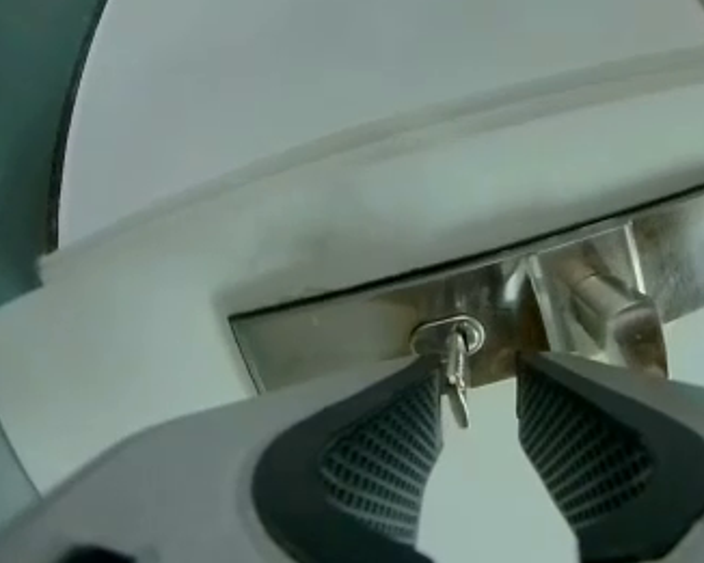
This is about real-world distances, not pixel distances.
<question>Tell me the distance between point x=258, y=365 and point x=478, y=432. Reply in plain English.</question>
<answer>That's roughly 12.5 cm.</answer>
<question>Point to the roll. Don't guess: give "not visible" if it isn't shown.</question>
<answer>not visible</answer>
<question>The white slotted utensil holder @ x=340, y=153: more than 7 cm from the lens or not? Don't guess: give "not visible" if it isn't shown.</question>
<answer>not visible</answer>
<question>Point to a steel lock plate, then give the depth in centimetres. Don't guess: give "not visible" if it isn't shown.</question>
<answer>x=506, y=283, 13.5 cm</answer>
